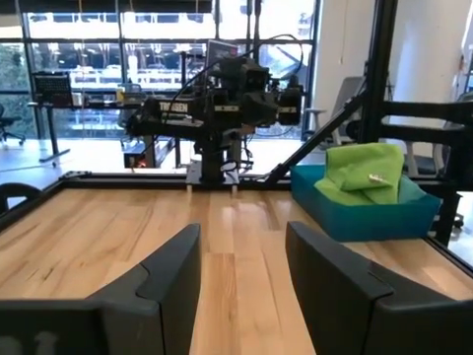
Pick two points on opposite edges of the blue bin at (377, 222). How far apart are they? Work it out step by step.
Actual size ≈ 25.7 cm
Edges: (291, 193), (428, 230)
Size in pixels = √((428 - 291)² + (230 - 193)²) = 142 px
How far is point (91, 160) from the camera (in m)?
3.665
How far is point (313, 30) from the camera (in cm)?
381.0
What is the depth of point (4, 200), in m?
0.654
